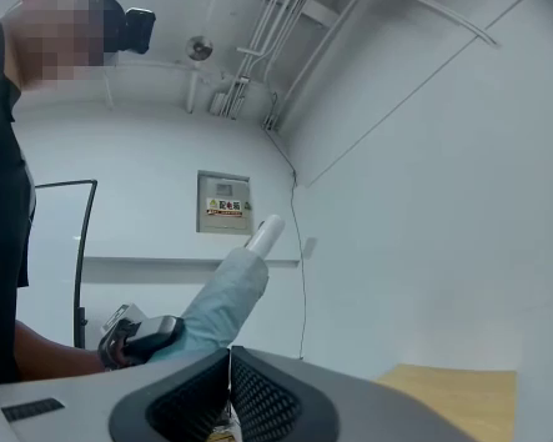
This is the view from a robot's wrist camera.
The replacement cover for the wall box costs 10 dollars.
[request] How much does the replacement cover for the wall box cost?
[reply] The replacement cover costs 10 dollars.
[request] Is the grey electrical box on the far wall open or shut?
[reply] shut
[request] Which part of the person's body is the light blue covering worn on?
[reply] the hand and forearm
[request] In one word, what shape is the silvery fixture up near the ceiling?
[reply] round
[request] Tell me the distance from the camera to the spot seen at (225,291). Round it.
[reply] 17 centimetres
